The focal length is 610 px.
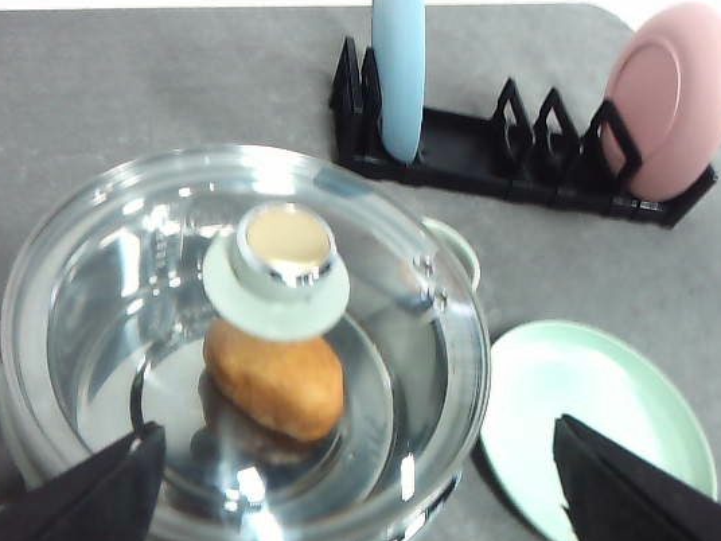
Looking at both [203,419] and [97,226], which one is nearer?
[97,226]

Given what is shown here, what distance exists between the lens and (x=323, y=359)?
0.349 m

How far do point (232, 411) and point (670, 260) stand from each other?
1.719 ft

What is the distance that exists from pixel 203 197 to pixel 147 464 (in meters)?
0.284

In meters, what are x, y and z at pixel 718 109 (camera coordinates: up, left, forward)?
(0.147, -0.329, 0.563)

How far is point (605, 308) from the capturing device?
60.3 cm

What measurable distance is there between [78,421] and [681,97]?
1.883 ft

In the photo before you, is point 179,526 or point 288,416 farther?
point 288,416

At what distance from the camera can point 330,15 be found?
0.816m

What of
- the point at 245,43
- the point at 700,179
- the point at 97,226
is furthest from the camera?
the point at 245,43

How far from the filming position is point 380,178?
62.9 cm

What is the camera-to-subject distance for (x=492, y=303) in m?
0.567

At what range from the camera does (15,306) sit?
283 millimetres

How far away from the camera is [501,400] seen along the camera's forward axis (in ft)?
1.625

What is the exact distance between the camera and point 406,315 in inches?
15.44

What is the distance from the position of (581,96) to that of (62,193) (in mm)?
677

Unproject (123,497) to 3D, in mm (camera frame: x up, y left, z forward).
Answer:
(-39, 41, 105)

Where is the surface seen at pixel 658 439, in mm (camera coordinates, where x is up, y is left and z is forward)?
(-143, -251, 511)

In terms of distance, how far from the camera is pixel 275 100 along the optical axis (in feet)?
2.201

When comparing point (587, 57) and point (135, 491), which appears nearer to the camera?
point (135, 491)

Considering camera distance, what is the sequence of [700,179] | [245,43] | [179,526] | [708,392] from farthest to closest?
[245,43]
[700,179]
[708,392]
[179,526]

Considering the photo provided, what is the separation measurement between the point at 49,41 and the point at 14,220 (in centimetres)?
24.6

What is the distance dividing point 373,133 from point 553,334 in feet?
0.833
